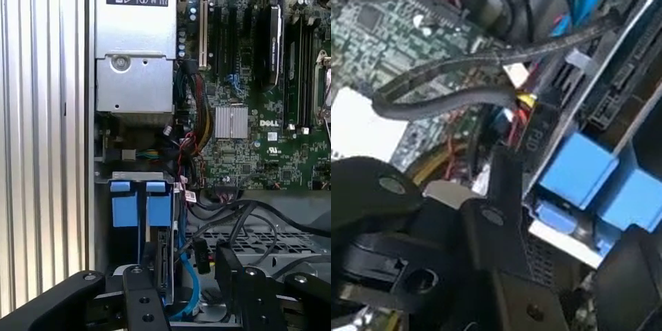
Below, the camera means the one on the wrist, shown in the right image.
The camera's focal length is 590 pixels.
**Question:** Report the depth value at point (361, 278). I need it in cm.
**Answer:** 11.1 cm

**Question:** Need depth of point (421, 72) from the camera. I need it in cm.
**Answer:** 22.4 cm

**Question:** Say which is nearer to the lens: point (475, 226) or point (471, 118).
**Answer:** point (475, 226)

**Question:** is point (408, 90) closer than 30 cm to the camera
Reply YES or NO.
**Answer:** YES

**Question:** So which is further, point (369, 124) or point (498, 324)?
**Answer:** point (369, 124)

